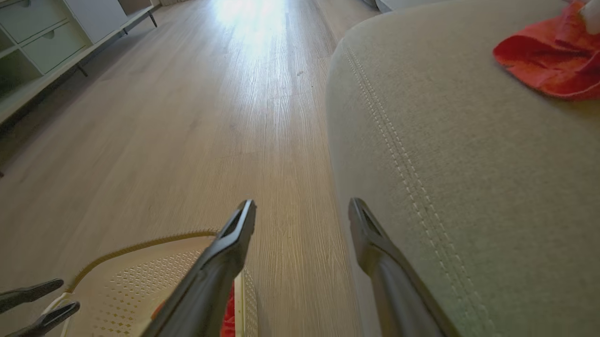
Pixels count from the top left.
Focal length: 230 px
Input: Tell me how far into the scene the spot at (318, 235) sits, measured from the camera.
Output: 49.3 centimetres
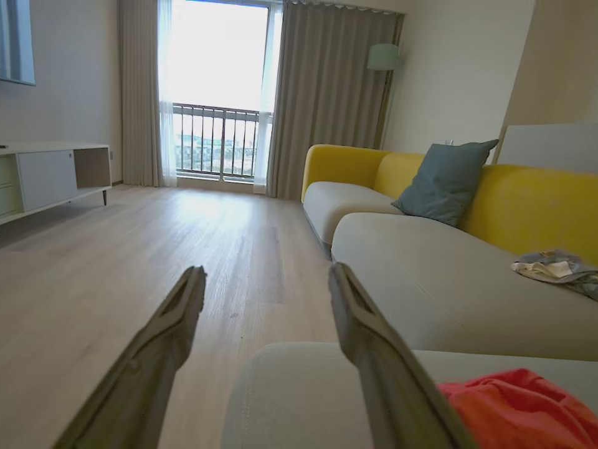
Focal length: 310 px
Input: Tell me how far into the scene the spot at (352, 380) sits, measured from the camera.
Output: 42.8 centimetres
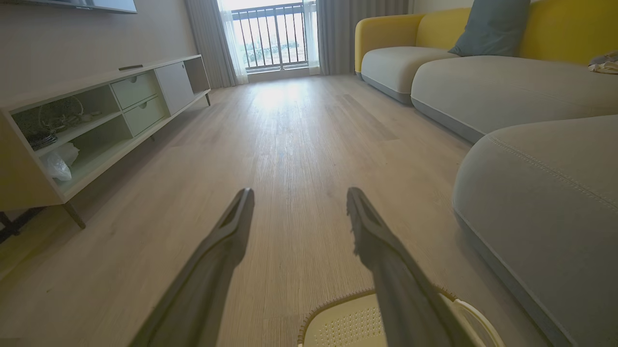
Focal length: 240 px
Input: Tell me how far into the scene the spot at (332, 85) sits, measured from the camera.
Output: 273.6 centimetres
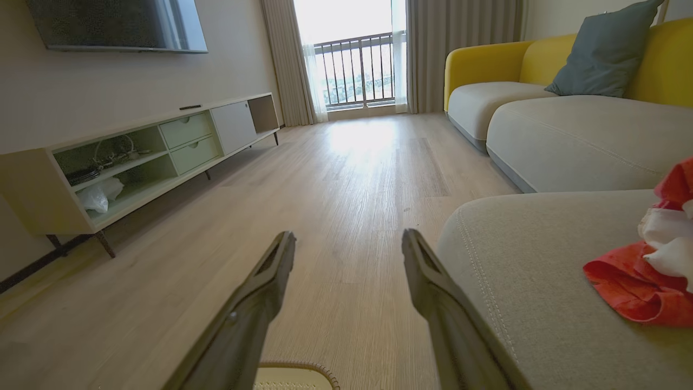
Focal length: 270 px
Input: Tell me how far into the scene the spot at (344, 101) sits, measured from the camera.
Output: 367.3 centimetres
